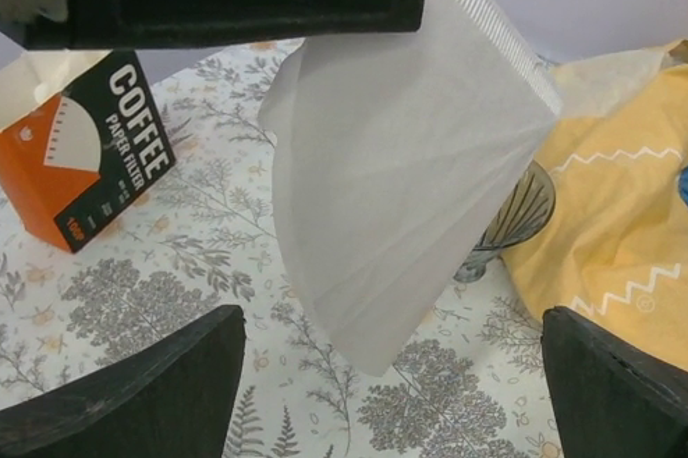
Input: Compute the depth of the orange coffee filter box at x=68, y=144 in camera coordinates. Use inches. Roughly is fine. Number only.
Output: 18
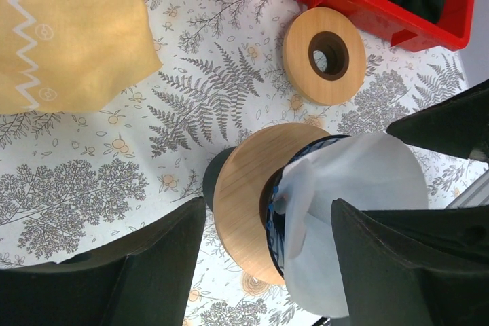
Input: Compute the depth of the dripper at x=245, y=197 in camera coordinates. Use inches. Roughly is fine. Number only.
Output: 8
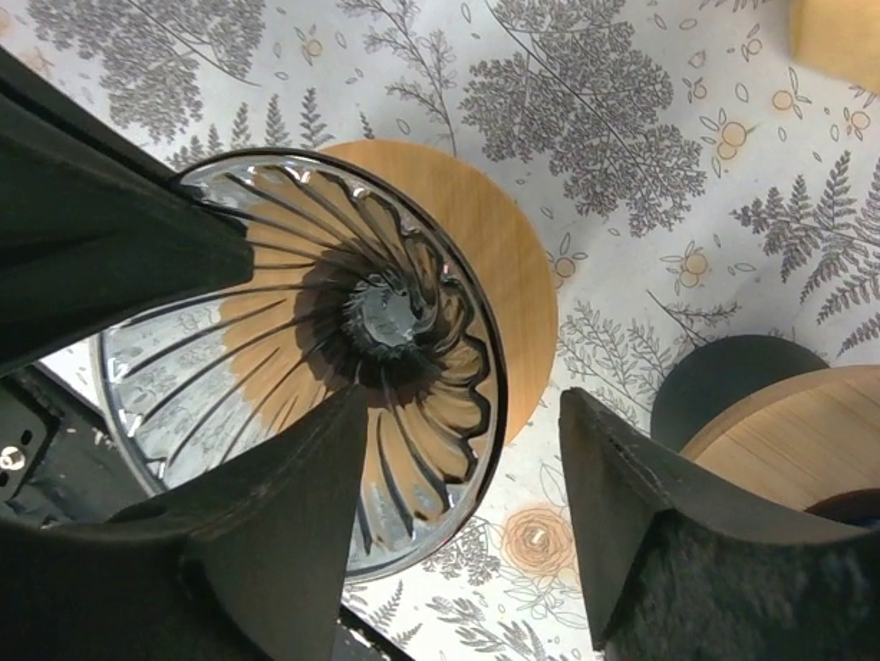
Input: Compute the depth of the dripper at x=280, y=345 in camera coordinates. Use inches. Roughly is fine. Number only.
Output: 8
